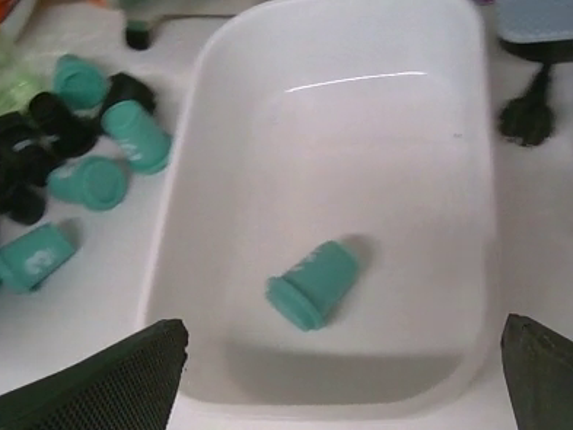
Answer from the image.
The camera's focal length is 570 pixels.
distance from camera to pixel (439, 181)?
0.32 meters
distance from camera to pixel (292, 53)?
0.37 meters
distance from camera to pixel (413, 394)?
0.27 meters
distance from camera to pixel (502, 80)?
0.35 meters
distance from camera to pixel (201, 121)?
0.33 meters
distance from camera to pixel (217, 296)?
0.32 meters
